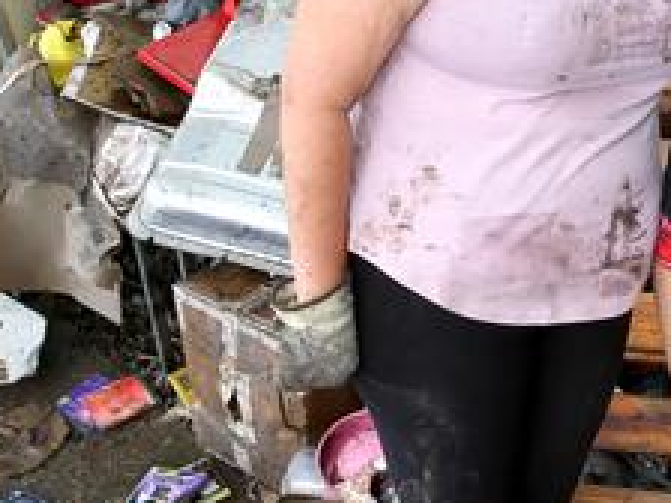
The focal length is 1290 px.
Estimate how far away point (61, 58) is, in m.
3.87
